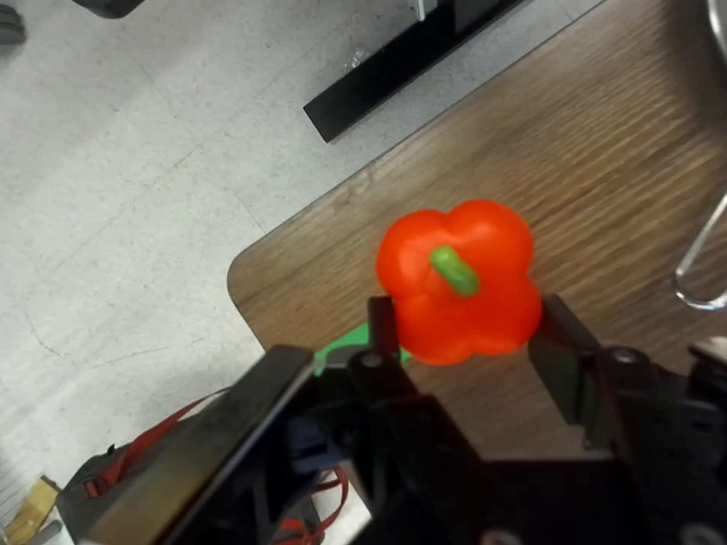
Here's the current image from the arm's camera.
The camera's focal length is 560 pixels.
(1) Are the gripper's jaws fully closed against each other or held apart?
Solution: The jaws are held apart, with an object between them.
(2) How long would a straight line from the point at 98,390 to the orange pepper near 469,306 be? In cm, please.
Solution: 103.6 cm
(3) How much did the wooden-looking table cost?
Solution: I can't tell the table's price from a photo.
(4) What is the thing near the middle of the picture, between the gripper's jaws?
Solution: It looks like a toy bell pepper, red-orange with a green stem.
